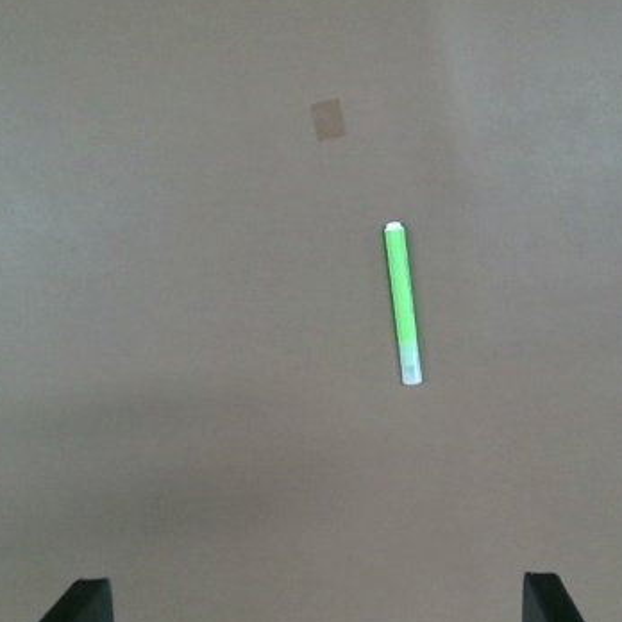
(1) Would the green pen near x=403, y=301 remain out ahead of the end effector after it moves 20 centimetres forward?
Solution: Yep
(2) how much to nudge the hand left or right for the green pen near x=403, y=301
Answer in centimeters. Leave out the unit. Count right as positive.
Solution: 4.1
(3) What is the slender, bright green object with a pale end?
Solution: It appears to be a marker or highlighter pen.
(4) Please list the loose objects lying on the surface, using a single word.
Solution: Marker
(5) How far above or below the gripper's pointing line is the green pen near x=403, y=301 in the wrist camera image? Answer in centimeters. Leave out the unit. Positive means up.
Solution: 4.7
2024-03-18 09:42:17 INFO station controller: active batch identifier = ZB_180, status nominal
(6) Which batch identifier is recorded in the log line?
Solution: The recorded batch identifier is ZB_180.
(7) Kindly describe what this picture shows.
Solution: The picture shows a green marker lying on a plain greyish-brown surface, with a small brown rectangular patch nearby and two dark gripper fingertips at the lower edge.
